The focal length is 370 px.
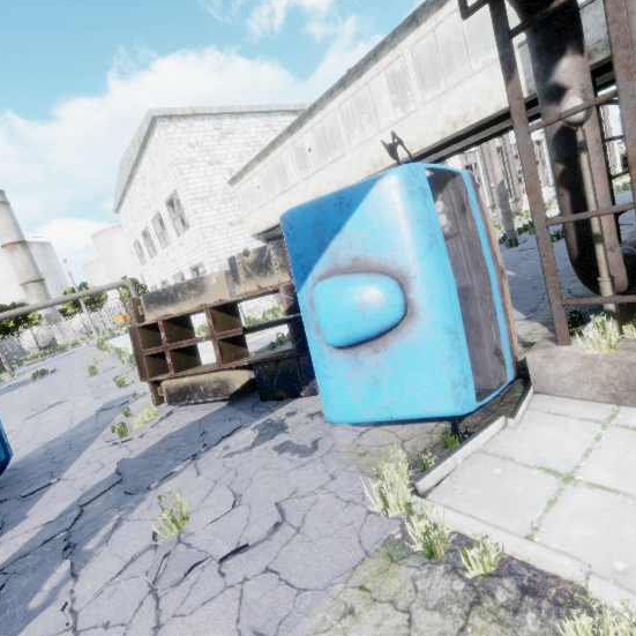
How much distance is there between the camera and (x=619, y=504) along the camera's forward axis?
117 inches

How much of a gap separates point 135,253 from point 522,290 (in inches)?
1295

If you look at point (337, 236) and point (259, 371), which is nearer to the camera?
point (337, 236)

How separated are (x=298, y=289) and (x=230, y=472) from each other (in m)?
2.96

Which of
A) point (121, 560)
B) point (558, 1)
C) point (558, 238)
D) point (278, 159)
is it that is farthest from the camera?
point (278, 159)

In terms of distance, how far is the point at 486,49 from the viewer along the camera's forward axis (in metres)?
11.2

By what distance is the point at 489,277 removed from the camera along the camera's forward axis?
4.67 meters

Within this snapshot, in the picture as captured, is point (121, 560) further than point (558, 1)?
Yes

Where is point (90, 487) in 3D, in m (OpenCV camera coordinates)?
(-3.82, 2.85, 6.45)

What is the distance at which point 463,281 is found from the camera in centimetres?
474

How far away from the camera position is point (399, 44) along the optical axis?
383 inches

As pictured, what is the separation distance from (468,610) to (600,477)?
5.81 feet

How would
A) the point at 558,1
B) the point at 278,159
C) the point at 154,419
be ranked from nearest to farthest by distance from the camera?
the point at 558,1, the point at 154,419, the point at 278,159

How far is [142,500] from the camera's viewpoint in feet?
18.2

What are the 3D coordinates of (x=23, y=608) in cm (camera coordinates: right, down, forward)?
(-312, 309, 412)

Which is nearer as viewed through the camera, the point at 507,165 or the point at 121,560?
the point at 121,560

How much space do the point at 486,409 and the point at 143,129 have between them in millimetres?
21587

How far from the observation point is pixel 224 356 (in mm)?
8111

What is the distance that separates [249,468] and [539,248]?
4916 millimetres

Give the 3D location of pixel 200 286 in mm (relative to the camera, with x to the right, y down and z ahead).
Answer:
(-2600, -701, 8305)

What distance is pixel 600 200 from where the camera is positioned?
4562mm

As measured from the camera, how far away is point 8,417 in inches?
602

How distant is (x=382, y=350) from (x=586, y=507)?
88.8 inches
